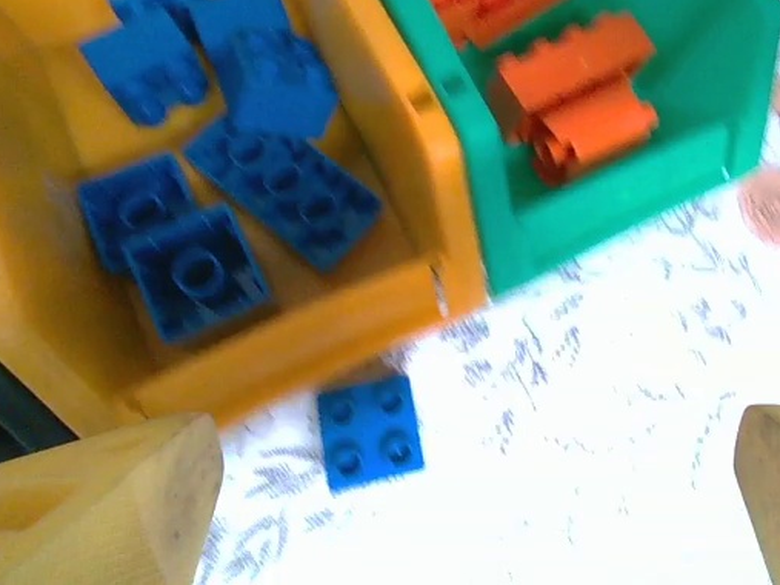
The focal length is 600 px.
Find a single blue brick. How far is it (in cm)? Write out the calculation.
Position in the image: (370, 428)
Edge pixels: (357, 384), (379, 479)
Apparent size = sqrt((379 - 357)^2 + (479 - 384)^2) = 98 px
Real size: about 3.0 cm
Distance from the camera = focal length * real size / apparent size = 600 * 3.0 / 98 = 18.4 cm
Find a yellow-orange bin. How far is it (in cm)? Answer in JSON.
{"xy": [383, 46], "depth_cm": 16.9}
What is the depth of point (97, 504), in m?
0.065
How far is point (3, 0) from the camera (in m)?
0.203
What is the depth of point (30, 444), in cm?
15.0
